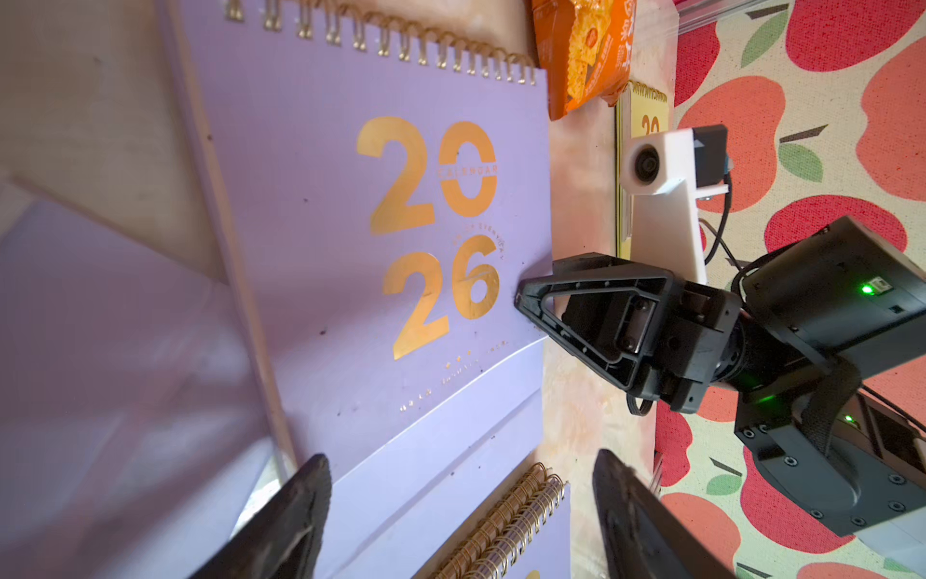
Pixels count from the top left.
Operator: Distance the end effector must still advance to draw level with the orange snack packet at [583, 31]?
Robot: 15 centimeters
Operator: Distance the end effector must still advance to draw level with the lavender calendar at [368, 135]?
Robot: 6 centimeters
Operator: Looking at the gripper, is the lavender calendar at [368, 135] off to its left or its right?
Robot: left
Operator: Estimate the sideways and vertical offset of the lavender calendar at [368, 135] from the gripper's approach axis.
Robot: 3 centimeters to the left, 8 centimeters up
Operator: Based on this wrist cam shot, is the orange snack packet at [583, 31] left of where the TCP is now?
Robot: no
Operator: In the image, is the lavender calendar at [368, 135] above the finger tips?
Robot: yes
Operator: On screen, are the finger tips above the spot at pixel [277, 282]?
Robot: no
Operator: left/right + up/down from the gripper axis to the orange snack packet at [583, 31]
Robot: 7 centimeters to the right, 12 centimeters up
